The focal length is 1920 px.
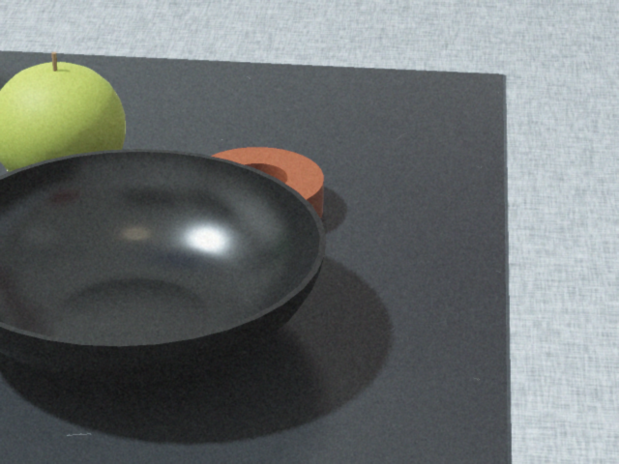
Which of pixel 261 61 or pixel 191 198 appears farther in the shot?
pixel 261 61

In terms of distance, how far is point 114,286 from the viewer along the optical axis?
93.5 cm

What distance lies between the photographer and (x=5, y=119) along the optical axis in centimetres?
99.5

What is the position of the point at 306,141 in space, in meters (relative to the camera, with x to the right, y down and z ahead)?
(-0.002, -0.051, 1.083)

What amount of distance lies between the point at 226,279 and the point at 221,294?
0.011 meters

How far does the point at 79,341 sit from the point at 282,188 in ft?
0.537

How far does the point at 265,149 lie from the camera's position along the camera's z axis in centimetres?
103.2

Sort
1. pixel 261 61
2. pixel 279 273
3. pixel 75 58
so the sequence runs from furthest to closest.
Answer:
pixel 261 61 → pixel 75 58 → pixel 279 273

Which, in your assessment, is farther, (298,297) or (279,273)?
(279,273)

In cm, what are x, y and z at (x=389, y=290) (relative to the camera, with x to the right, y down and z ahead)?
(3.9, 2.9, 94.3)

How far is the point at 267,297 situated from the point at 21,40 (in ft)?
7.877

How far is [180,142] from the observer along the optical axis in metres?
1.079

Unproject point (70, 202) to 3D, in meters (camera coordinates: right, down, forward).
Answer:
(-0.120, -0.015, 0.960)

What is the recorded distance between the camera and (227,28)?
329.4cm

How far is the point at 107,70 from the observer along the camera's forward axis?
1162mm

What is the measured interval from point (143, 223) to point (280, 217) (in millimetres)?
74

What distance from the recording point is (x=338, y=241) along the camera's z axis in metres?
0.985

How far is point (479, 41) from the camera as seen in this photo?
326.2 centimetres

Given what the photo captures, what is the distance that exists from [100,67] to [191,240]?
243 millimetres

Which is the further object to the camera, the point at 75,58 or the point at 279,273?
the point at 75,58

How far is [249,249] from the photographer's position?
942 millimetres

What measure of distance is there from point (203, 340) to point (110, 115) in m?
0.220

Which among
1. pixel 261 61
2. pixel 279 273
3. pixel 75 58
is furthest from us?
pixel 261 61
